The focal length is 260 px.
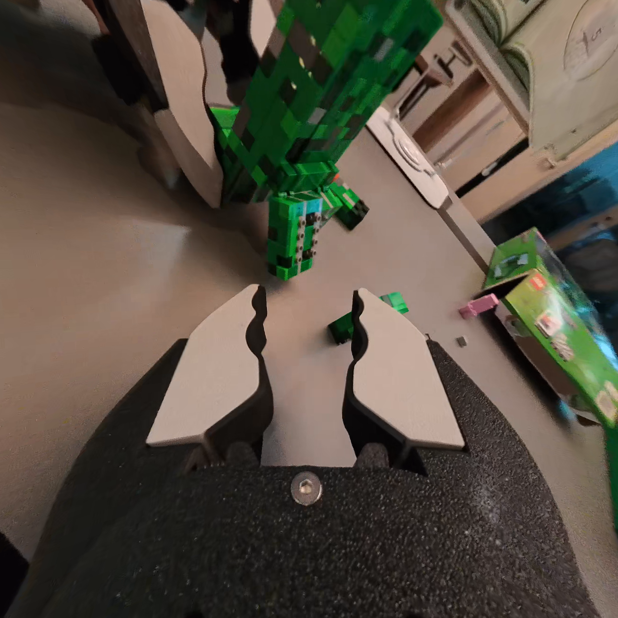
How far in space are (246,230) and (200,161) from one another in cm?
5.4

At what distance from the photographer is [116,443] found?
6.0 centimetres

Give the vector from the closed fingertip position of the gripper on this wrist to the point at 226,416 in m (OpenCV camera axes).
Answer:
(-0.021, 0.037, -0.077)

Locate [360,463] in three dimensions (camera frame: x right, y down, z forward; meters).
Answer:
(0.011, 0.034, 0.057)

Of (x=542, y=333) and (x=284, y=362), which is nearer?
(x=284, y=362)

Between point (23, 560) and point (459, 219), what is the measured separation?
0.656 m

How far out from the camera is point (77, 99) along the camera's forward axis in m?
0.160

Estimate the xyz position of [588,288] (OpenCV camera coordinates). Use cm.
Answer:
(256.6, -19.0, 237.8)

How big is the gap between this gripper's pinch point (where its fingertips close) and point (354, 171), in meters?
0.272

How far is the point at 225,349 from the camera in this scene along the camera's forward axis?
0.086m

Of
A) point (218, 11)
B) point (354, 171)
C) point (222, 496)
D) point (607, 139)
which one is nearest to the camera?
point (222, 496)

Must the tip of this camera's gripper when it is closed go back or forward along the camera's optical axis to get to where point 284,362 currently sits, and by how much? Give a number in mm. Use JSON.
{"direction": "forward", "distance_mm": 22}

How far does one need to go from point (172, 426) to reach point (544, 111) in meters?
0.558

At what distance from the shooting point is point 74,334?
113 mm

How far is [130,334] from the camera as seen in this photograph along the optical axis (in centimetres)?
12.5

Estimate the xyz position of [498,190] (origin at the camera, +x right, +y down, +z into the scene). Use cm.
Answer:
(227.9, -142.5, 312.5)

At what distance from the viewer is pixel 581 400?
1.159ft

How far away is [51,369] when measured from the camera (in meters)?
0.105

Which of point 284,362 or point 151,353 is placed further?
point 284,362

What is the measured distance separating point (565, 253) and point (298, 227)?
12.318 feet

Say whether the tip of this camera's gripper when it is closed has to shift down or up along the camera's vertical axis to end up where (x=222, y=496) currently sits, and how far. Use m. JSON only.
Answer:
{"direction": "down", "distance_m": 0.044}

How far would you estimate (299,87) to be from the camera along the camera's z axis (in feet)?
0.372

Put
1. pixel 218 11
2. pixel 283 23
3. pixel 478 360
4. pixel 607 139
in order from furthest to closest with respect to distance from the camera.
pixel 607 139, pixel 478 360, pixel 218 11, pixel 283 23

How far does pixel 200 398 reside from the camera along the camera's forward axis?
0.070 meters

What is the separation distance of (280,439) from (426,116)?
12.677 ft

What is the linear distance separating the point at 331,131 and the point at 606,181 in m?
4.187

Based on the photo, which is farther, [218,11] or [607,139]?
[607,139]
